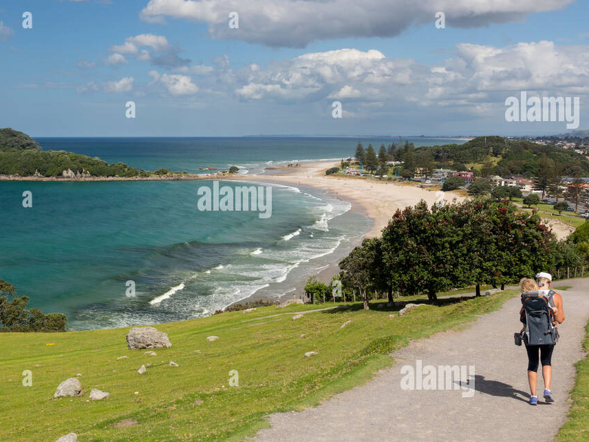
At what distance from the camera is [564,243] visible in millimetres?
65480

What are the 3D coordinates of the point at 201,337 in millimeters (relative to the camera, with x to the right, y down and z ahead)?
(-7097, 8798, 37576)

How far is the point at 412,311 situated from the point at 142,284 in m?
49.7

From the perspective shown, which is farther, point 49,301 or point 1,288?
point 49,301

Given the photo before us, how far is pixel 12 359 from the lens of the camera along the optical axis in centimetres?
3460

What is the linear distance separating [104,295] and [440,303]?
4611 cm

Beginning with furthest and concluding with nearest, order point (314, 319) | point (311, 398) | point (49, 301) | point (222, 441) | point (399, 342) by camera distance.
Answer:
point (49, 301) > point (314, 319) > point (399, 342) > point (311, 398) > point (222, 441)

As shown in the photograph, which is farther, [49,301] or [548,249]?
[49,301]

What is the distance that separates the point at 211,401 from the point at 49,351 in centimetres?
2489

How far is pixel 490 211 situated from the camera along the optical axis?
42.7 meters

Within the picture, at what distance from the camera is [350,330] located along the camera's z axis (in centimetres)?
3020

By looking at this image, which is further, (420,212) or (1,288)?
(1,288)

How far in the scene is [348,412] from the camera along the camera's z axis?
49.2ft

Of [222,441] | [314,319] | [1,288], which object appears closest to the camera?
[222,441]

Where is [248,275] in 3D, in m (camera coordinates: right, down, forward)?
(-7.28, 8.35, 77.33)

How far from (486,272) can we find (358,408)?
27729mm

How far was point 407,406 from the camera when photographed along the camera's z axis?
15537 millimetres

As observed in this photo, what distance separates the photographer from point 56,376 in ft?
92.3

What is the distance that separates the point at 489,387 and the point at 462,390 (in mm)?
966

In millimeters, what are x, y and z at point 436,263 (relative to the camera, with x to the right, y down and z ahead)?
(10228, 3141, 38507)

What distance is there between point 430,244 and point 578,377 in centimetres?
2112

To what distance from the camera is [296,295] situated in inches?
2573

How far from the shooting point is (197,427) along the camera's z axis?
15.0m
